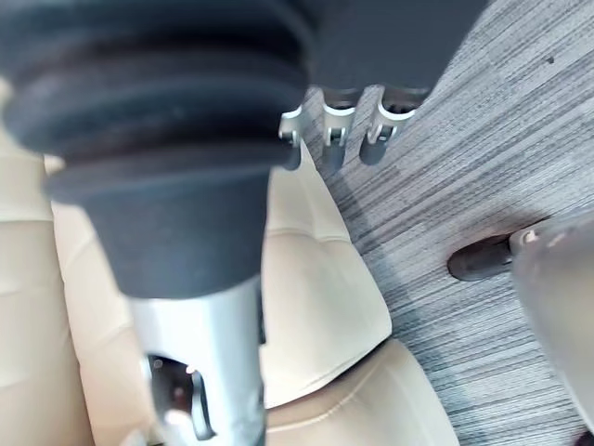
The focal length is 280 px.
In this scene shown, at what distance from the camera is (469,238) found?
0.514 metres

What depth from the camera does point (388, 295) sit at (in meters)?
0.591

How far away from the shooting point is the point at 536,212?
1.504 ft

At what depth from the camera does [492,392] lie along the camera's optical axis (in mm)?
494

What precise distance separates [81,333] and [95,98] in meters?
0.717

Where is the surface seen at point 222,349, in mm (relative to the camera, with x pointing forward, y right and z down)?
(62, -15, 26)

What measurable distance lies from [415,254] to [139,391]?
1.789 ft

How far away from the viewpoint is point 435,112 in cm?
54.4

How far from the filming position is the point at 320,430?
285mm

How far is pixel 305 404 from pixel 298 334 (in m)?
0.071

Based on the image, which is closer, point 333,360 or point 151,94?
point 151,94

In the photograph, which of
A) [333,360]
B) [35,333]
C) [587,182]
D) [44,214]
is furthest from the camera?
[44,214]

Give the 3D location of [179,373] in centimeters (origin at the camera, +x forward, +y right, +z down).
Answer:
(6.2, -2.4, 3.1)

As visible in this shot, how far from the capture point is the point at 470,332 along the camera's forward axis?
51.4 cm

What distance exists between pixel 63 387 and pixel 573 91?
1075 millimetres

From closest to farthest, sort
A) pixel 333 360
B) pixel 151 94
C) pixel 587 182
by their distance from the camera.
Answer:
pixel 151 94, pixel 333 360, pixel 587 182

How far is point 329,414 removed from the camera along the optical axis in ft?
0.956

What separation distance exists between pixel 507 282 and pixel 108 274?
0.711m

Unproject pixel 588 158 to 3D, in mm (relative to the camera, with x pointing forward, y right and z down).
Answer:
(421, 463, -116)

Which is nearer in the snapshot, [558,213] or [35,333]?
[558,213]

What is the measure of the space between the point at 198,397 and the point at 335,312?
313 mm

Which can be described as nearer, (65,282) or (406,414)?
(406,414)

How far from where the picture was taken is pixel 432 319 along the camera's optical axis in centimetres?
54.7
